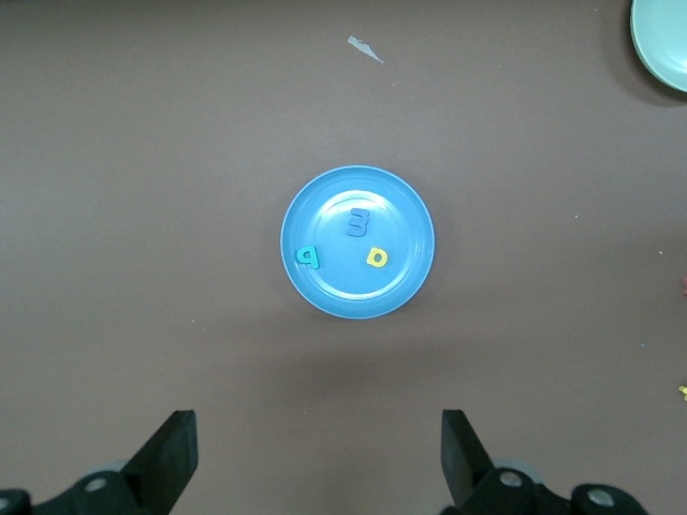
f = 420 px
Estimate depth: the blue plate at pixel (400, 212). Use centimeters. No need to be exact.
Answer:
54 cm.
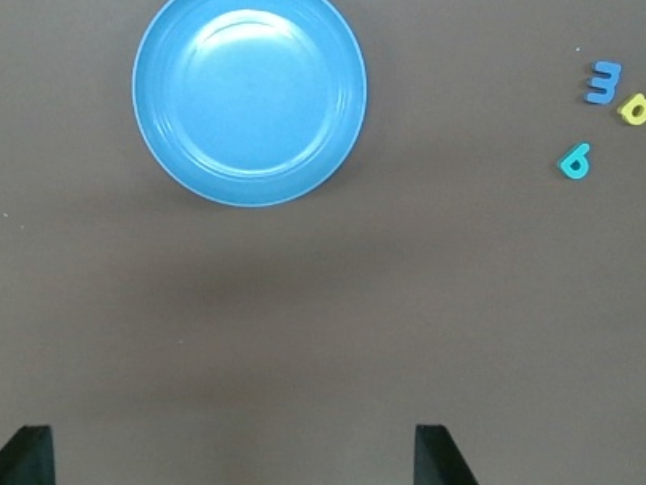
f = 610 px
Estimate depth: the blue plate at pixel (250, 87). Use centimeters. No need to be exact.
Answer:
52 cm.
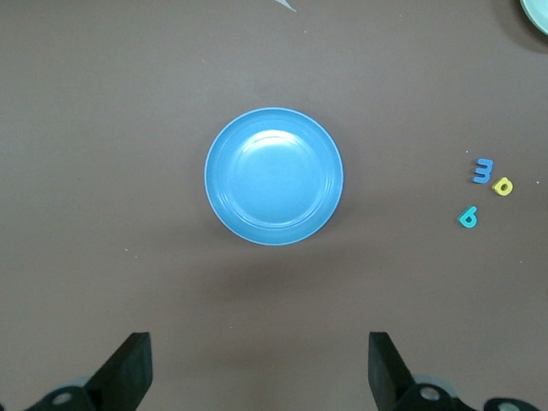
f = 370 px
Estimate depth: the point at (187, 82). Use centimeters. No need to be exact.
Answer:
53 cm.
